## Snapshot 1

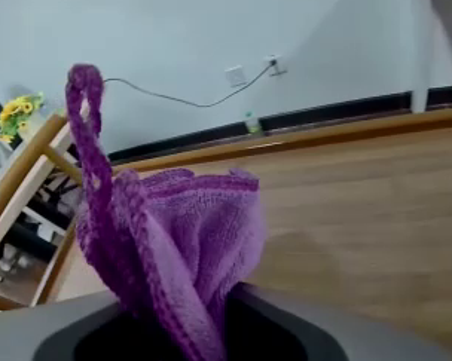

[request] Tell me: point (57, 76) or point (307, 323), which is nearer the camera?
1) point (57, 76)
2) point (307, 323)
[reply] 2
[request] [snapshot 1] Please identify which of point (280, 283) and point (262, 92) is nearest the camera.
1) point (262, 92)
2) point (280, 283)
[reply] 2
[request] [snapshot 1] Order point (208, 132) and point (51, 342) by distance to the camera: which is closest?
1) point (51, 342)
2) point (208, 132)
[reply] 1
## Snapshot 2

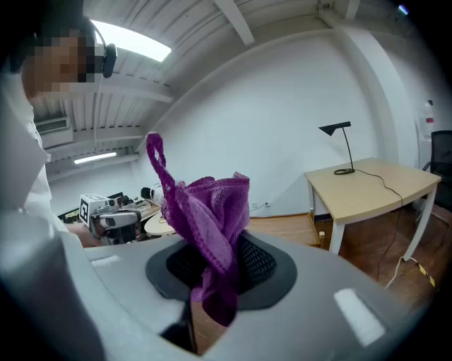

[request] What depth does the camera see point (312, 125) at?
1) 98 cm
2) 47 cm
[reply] 1
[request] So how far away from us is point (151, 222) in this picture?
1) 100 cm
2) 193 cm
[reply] 1
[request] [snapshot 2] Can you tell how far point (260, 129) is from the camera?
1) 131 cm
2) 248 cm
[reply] 1
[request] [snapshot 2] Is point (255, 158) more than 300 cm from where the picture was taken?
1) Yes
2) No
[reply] 2
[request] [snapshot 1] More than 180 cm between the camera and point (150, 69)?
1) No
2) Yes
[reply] 1
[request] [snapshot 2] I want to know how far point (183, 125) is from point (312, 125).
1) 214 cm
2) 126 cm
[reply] 1
